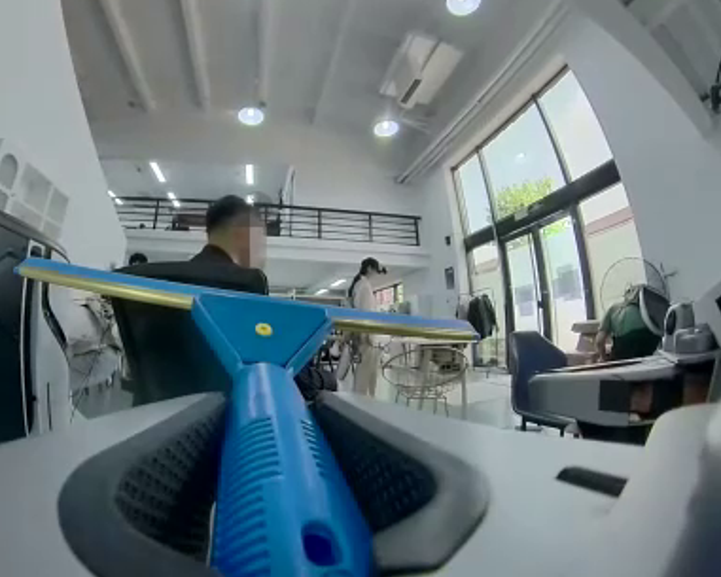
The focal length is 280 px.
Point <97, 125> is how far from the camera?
4.10 m
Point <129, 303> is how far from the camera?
0.57 m
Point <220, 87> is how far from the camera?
5.04 m
